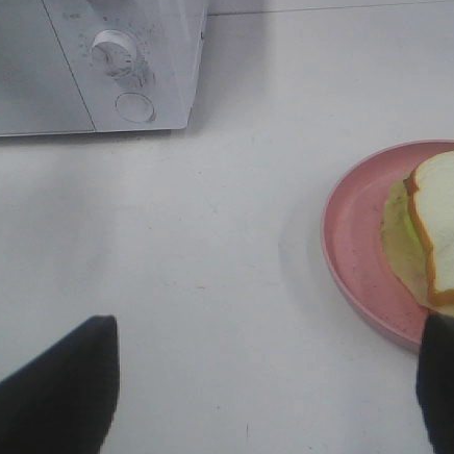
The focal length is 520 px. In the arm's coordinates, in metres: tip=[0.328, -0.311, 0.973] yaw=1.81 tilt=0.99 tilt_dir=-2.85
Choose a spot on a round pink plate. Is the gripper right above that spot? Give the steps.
Round pink plate: pixel (353, 249)
Where the gripper would land: below the image
Offset right in the image ≈ 0.058 m
Offset up in the image ≈ 0.183 m
Image right, in the arm's axes = (cos(yaw), sin(yaw)) = (cos(1.81), sin(1.81)) = (-0.237, 0.972)
Image up, in the arm's axes = (-sin(yaw), cos(yaw)) = (-0.972, -0.237)
Move = offset right × image right + offset up × image up = 0.058 × (-0.237, 0.972) + 0.183 × (-0.972, -0.237) = (-0.192, 0.013) m
Goal = tip + move = (0.328, -0.311) + (-0.192, 0.013) = (0.136, -0.298) m
Length of the move = √((-0.192)² + 0.013²) = 0.192 m
Lined up (within 0.02 m)? 0.192 ≥ 0.02, so no
